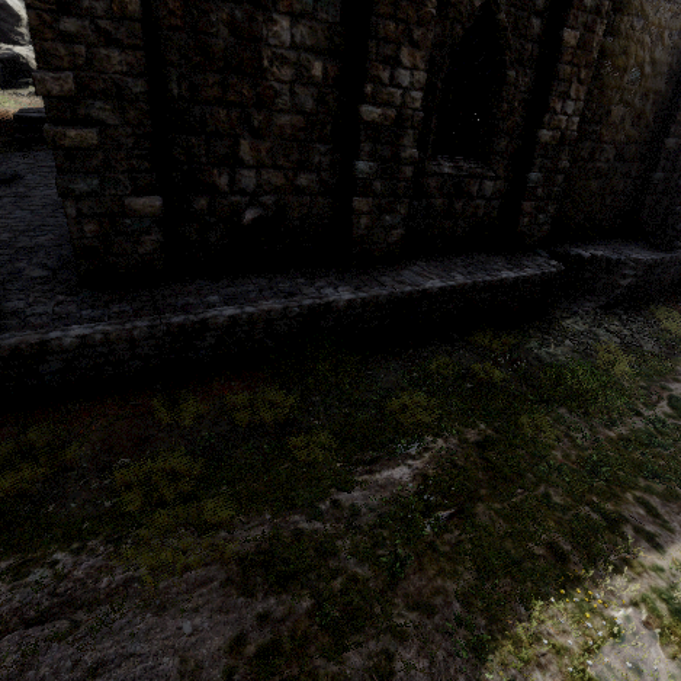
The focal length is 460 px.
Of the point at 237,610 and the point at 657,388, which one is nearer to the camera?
the point at 237,610

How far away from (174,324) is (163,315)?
278mm

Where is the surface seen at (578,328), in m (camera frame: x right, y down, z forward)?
(5.54, -0.28, 10.37)

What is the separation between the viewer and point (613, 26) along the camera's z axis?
392 inches

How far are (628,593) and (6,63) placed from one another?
35.0m

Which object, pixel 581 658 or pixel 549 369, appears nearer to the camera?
pixel 581 658

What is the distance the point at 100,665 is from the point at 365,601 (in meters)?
2.11

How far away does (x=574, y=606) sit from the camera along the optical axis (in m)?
4.47

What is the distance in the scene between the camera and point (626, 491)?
592 cm

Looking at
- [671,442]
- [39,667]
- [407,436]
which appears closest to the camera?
[39,667]

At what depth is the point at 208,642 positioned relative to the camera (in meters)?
4.00

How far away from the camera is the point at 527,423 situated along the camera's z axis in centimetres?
691

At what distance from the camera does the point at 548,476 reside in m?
5.95

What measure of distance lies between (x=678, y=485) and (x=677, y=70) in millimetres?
11704

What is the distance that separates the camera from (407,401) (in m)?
6.98

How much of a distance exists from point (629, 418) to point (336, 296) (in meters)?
5.23

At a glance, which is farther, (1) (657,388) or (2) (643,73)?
(2) (643,73)

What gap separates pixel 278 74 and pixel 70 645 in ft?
25.3

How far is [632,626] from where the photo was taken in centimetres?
425

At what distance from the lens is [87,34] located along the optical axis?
613cm

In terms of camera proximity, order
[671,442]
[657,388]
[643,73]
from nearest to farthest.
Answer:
[671,442], [657,388], [643,73]

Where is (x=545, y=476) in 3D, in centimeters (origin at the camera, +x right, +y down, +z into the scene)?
(269, 177, 600)

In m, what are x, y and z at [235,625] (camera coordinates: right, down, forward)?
(-0.86, 2.38, 4.13)
